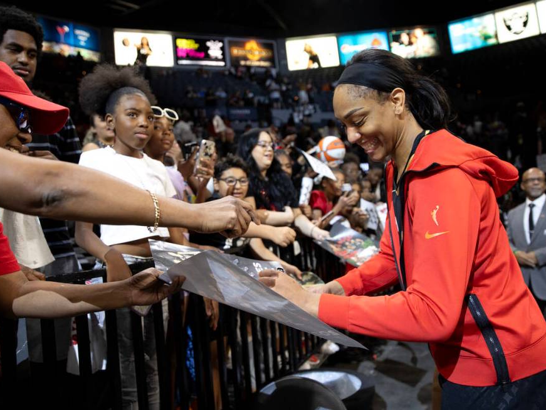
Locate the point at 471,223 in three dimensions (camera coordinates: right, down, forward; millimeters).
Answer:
(601, 55, 1374)

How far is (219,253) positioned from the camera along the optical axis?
1253mm

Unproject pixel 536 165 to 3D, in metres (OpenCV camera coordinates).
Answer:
(7.02, -1.05, 12.05)

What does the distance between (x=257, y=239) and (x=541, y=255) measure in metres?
3.18

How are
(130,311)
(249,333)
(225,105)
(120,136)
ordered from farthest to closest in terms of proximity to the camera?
(225,105) > (249,333) > (120,136) > (130,311)

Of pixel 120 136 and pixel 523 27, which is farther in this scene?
pixel 523 27

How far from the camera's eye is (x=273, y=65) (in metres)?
23.0

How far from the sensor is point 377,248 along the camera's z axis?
146 inches

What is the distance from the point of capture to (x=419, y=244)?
140cm

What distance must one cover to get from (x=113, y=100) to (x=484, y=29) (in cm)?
2304

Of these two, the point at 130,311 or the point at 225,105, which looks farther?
the point at 225,105

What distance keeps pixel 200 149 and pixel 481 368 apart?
7.96 feet

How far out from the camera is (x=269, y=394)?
2.57 meters

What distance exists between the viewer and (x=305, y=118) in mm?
19355

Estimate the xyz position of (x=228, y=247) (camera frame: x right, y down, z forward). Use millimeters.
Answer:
(-325, 311, 3347)

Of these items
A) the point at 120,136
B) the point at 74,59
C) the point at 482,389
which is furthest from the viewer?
the point at 74,59

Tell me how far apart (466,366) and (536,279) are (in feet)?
12.6

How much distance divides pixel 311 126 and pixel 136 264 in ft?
52.1

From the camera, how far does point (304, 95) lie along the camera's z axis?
20.7 meters

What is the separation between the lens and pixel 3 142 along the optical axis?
1.48 metres

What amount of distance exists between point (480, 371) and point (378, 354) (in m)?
3.67

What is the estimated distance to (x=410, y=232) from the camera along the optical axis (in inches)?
61.8

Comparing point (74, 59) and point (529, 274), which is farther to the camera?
point (74, 59)
